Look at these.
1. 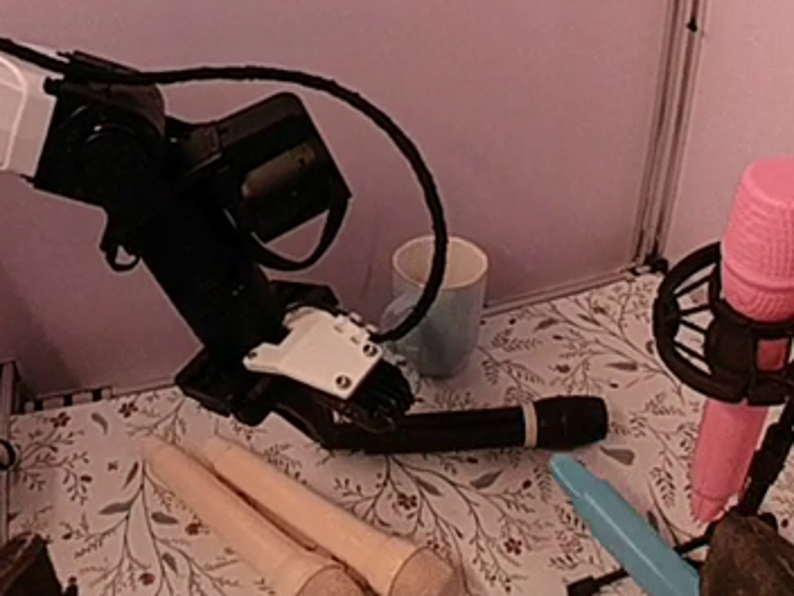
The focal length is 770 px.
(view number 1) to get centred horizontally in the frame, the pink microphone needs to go left.
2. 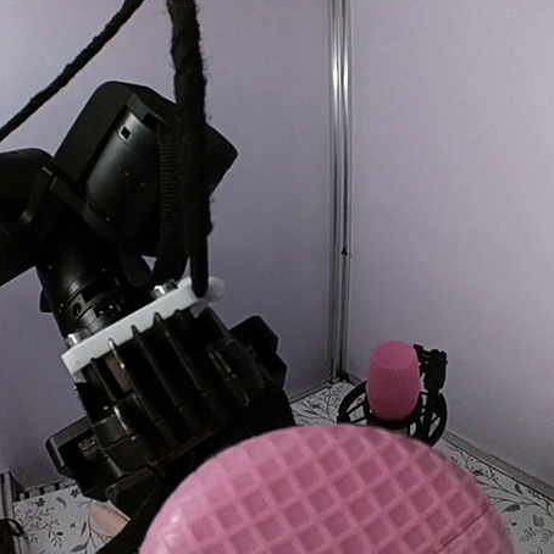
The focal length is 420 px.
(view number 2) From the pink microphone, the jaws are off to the left as seen in the photo.
